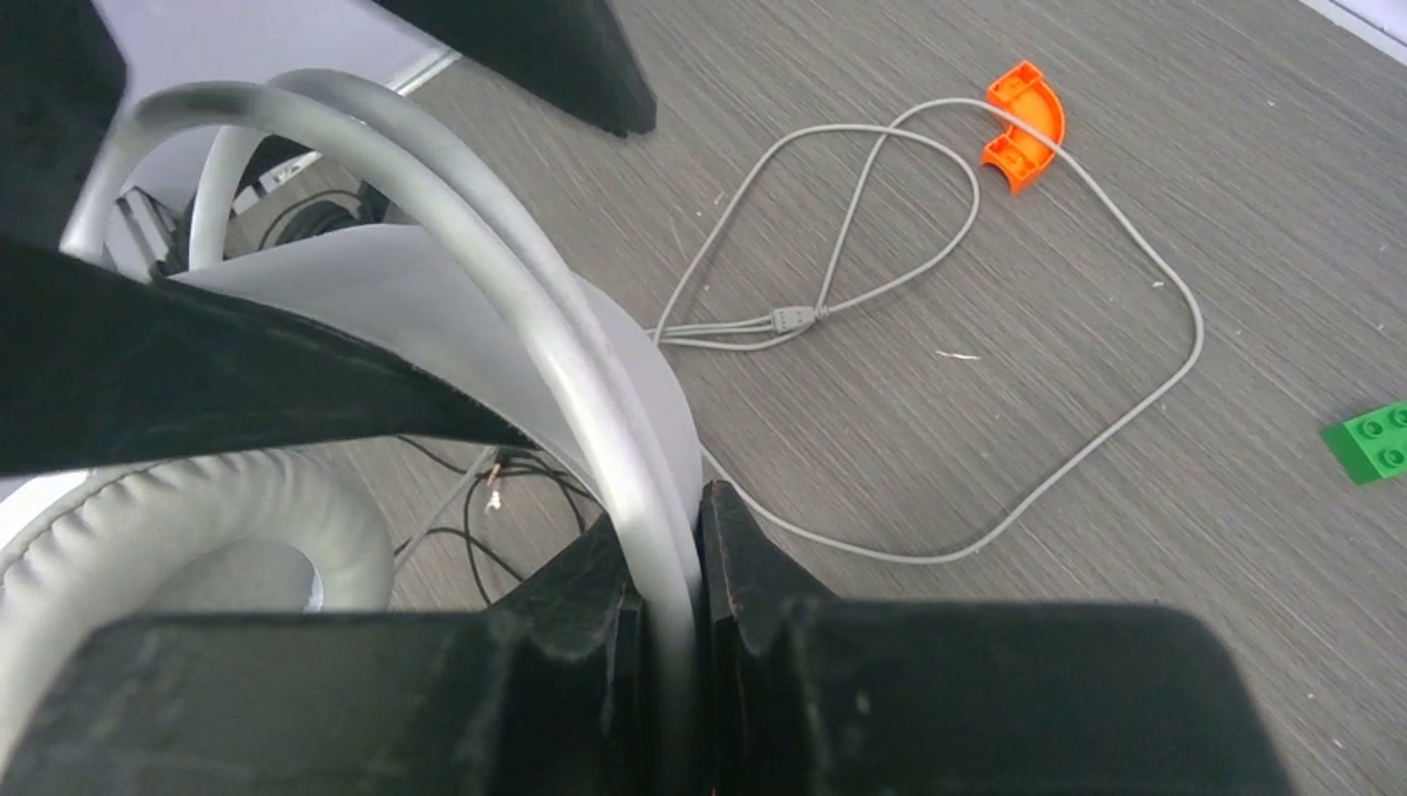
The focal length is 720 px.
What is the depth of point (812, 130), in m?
0.48
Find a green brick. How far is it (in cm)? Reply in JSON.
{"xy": [1364, 440], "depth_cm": 35.8}
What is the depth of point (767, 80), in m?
0.51
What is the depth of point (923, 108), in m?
0.48
